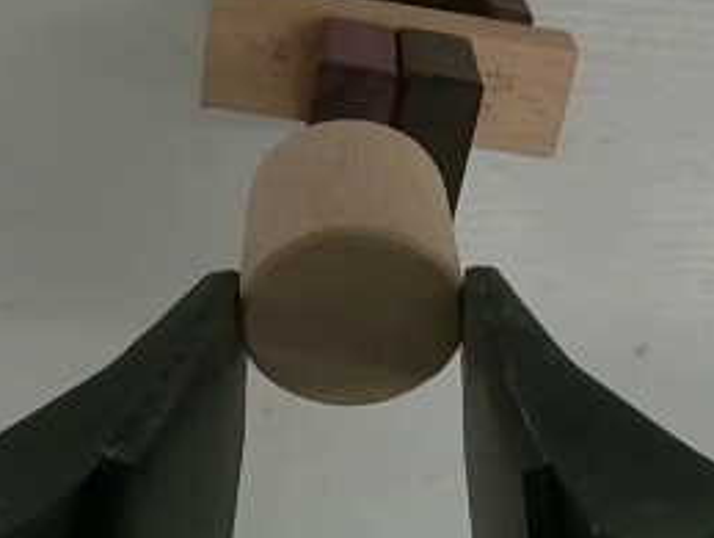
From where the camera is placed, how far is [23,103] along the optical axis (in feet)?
0.880

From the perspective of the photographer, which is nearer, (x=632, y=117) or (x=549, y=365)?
(x=549, y=365)

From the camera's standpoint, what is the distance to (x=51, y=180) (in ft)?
0.914

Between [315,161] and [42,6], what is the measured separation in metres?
0.130

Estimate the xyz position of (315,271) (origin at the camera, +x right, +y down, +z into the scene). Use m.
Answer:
(-0.005, 0.000, 0.143)

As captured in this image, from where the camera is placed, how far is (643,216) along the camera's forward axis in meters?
0.282

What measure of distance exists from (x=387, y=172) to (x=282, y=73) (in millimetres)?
74

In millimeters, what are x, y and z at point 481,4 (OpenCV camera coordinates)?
(27, -58, 233)

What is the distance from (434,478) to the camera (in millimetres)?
324

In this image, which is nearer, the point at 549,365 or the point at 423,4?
the point at 549,365

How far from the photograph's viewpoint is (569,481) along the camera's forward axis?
7.8 cm

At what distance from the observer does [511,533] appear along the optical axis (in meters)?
0.096

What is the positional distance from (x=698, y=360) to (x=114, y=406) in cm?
23.6

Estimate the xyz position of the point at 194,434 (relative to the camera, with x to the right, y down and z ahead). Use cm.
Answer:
(-1.6, 1.6, 11.2)

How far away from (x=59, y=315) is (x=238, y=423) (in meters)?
0.168

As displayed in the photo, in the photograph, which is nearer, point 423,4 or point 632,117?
point 423,4

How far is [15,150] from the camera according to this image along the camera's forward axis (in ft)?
0.901

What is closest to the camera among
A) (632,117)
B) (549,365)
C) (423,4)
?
(549,365)

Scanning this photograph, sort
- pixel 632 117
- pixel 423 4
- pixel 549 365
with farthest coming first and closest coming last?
1. pixel 632 117
2. pixel 423 4
3. pixel 549 365

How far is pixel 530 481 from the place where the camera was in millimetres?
82

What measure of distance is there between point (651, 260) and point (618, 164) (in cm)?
3.0

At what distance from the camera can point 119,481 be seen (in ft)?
0.278

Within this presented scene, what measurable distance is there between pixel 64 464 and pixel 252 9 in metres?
0.144
